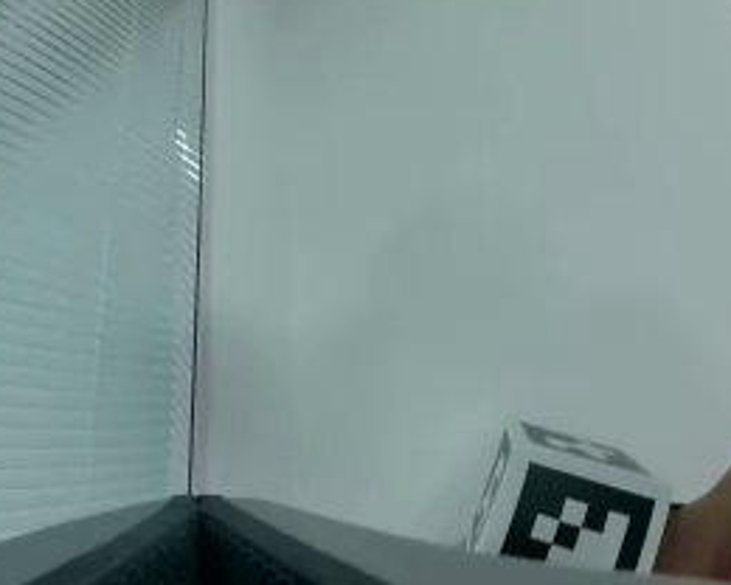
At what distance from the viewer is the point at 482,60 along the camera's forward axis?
2.775 feet

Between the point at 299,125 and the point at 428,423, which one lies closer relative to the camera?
the point at 428,423

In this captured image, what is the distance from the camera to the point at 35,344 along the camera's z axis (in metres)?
0.35

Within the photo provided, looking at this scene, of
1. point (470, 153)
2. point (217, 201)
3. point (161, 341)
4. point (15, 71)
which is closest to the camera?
point (15, 71)

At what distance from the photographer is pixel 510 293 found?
0.76 m

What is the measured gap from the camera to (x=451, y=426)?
2.420ft

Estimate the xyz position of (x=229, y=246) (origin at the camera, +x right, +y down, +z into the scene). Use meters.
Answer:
(-0.222, -0.079, 0.684)

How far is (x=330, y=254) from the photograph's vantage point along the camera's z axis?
858mm

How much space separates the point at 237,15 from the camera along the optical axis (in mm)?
849

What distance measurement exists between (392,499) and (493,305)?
369mm

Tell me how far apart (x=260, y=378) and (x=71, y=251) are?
15.88 inches

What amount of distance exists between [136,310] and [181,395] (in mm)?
140

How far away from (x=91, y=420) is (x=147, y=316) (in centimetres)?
16.3

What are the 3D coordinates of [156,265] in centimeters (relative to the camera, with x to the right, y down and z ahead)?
(-28.5, -3.9, 53.8)

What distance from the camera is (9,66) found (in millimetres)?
339

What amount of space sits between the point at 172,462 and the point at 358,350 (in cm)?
39.4

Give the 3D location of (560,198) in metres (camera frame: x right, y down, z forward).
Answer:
(0.341, -0.156, 0.762)

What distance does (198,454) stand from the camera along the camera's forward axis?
54.6 cm

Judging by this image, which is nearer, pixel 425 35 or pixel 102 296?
pixel 102 296

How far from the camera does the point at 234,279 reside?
26.95 inches

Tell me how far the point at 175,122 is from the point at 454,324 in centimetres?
58.0

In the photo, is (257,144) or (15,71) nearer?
(15,71)

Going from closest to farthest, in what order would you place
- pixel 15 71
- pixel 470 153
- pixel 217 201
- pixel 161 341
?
1. pixel 15 71
2. pixel 161 341
3. pixel 217 201
4. pixel 470 153
